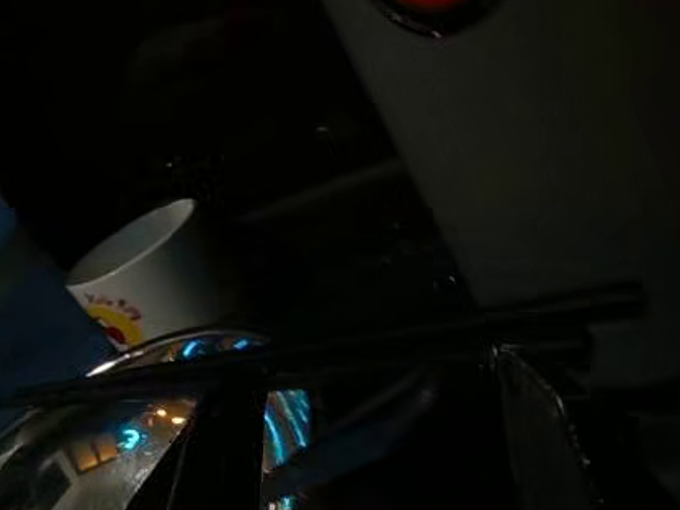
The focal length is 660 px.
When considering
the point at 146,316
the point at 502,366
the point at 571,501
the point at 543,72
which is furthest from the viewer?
the point at 146,316

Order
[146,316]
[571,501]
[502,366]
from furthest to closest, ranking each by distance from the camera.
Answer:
[146,316] > [502,366] > [571,501]

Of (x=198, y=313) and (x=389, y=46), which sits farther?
(x=198, y=313)

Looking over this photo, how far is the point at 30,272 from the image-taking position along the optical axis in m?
0.452

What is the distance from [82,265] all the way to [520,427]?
16.45 inches

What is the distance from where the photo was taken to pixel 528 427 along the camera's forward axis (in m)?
0.095

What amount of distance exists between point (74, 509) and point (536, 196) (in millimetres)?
177

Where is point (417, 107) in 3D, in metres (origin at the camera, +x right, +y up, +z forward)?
(0.023, 0.043, 0.196)

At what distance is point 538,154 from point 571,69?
2.4cm

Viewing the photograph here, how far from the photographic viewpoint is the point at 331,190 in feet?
1.365

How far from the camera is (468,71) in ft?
0.591

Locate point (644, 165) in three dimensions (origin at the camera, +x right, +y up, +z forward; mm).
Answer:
(85, 25, 187)

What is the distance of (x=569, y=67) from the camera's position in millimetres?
175

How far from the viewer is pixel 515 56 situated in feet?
0.570

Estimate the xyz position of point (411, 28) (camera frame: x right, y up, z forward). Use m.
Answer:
(0.019, 0.060, 0.180)

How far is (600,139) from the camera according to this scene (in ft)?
0.601

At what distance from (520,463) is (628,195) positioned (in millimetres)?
119

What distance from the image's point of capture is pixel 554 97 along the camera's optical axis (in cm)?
17.9

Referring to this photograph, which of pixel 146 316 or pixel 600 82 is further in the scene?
pixel 146 316

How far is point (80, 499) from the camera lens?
216 millimetres

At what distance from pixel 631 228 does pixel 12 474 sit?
22.4cm

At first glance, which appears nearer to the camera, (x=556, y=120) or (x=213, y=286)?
(x=556, y=120)

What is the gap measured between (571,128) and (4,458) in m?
0.225
